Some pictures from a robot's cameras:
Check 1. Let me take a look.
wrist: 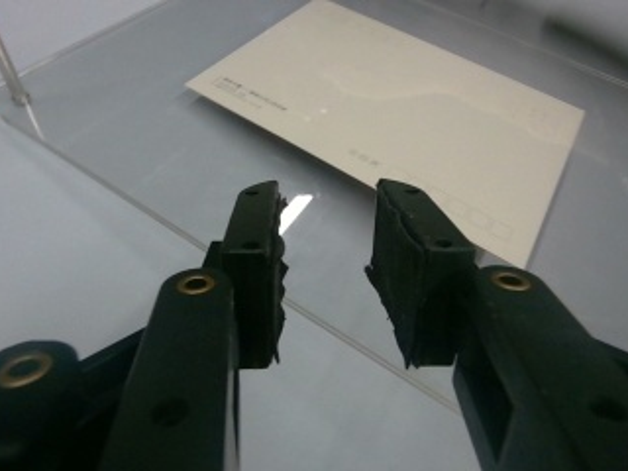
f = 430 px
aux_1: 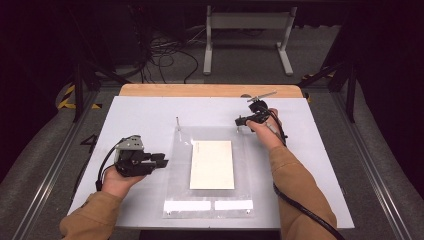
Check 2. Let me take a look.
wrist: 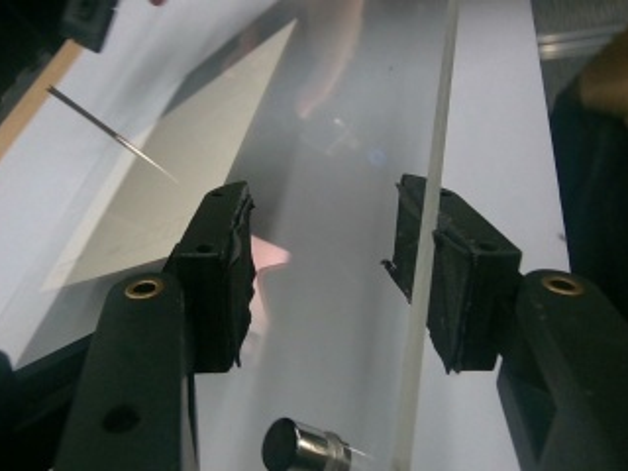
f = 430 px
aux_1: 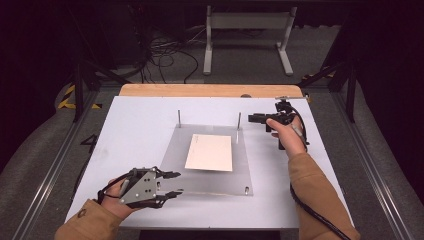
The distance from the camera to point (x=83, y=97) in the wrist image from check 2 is 46 cm.
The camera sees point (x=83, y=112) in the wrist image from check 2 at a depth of 44 cm.
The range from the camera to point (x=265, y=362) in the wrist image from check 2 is 22 cm.
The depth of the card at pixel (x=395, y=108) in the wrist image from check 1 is 26 cm.
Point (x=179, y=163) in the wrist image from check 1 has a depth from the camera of 20 cm.
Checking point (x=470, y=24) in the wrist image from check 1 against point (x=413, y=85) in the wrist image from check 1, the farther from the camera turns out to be point (x=470, y=24) in the wrist image from check 1.
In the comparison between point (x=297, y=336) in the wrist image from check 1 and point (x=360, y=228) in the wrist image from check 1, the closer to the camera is point (x=297, y=336) in the wrist image from check 1.
